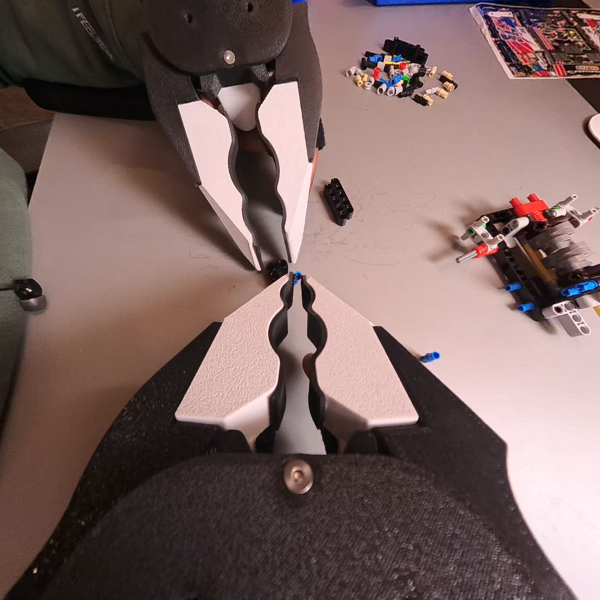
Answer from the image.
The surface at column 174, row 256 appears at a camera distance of 0.192 metres.
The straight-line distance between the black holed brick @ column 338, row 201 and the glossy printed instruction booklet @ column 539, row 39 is 0.394 metres.
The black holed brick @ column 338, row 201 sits 0.207 metres from the camera.
